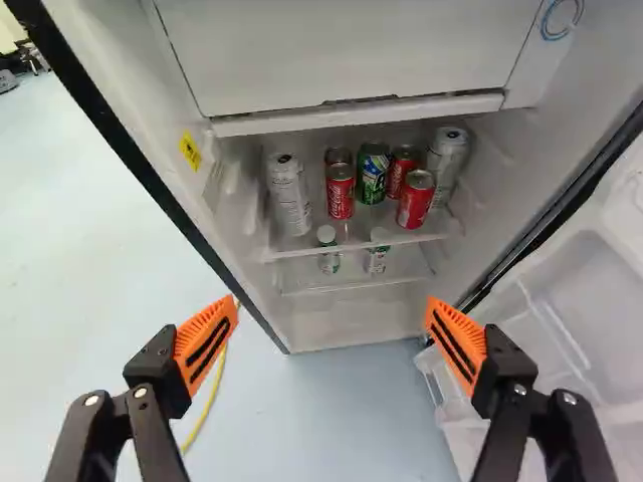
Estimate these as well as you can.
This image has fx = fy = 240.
The distance from the camera to the spot at <294, 224> comes out to 44.5 cm.
From the viewpoint of this photo, the yellow sticker at pixel <190, 152> is 23.7 cm away.
Of the two, the spot at <524, 140> and the red can at pixel <341, 192>, the farther is the red can at pixel <341, 192>.
Between the tall silver can at pixel <446, 158> and the spot at <285, 230>, the nearer to the camera turns out to be the tall silver can at pixel <446, 158>.
The distance from the camera to the tall white can at pixel <289, 196> is 39.2 cm.
Between the spot at <116, 382> and the spot at <207, 62>, the lens is nearest to the spot at <207, 62>.
In this photo, of the spot at <482, 205> and the spot at <454, 254>, the more distant one is the spot at <454, 254>.
As the crow flies, the red can at pixel <341, 192> to the tall white can at pixel <289, 196> is 10.0 cm.
